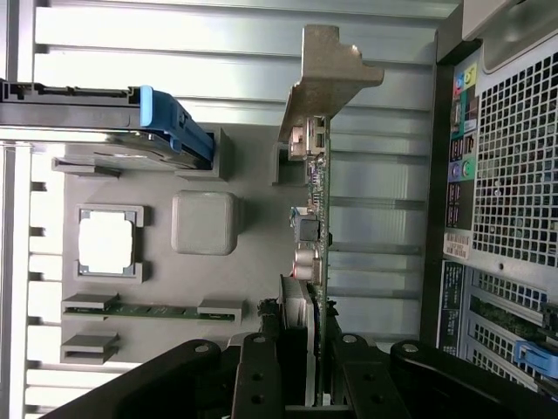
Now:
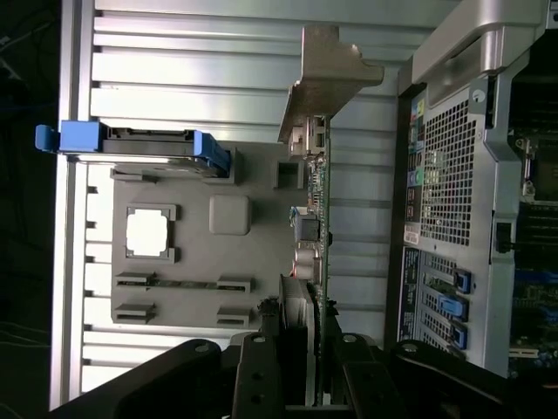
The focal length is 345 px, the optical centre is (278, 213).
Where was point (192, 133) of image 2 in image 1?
[138, 91]
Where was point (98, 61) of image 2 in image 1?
[42, 17]
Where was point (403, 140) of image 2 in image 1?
[443, 120]
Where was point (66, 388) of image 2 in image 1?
out of view
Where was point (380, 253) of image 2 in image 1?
[410, 269]
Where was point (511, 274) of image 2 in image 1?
out of view
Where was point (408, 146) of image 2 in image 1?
[450, 128]
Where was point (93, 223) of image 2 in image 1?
[41, 230]
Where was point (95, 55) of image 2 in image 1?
[39, 9]
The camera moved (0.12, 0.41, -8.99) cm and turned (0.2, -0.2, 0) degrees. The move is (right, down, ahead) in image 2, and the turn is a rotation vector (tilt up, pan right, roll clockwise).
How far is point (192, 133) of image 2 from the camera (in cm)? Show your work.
Same point in image 1: (138, 91)
Lens distortion: small
Corrected for the turn = (138, 91) rotated by (-0.2, 0.2, 0) degrees = (140, 93)
Disparity in x = 140 − 192 = -52 px
Pixels from centre = 140 − 278 = -138 px
Depth = (focal length × move right − pixels from centre × move ahead) / disparity = (345 × 0.12 − (-138) × (-8.99)) / (-52) = (41.4 − 1240.62) / (-52) = -1199.22 / (-52) = 23.1 cm
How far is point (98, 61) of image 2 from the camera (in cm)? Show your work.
Same point in image 1: (42, 17)
Lens distortion: small
Corrected for the turn = (42, 17) rotated by (-0.2, 0.2, 0) degrees = (44, 19)
Disparity in x = 44 − 98 = -54 px
Pixels from centre = 44 − 278 = -234 px
Depth = (focal length × move right − pixels from centre × move ahead) / disparity = (345 × 0.12 − (-234) × (-8.99)) / (-54) = (41.4 − 2103.66) / (-54) = -2062.26 / (-54) = 38.2 cm
